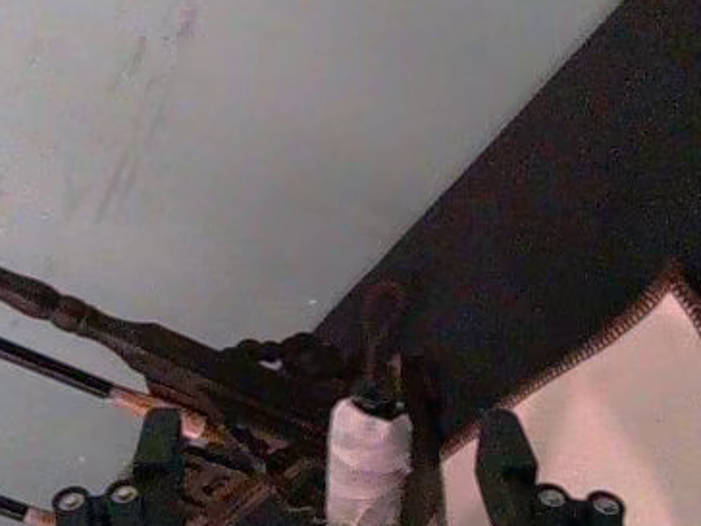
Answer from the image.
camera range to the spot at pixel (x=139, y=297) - 50.1 centimeters.
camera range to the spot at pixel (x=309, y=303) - 50.1 centimeters.
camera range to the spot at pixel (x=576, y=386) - 27.0 centimeters.
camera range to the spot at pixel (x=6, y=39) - 36.3 centimeters.
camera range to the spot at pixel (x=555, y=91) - 35.9 centimeters.
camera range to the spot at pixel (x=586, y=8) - 34.9 centimeters.
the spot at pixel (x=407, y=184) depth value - 42.6 centimeters.
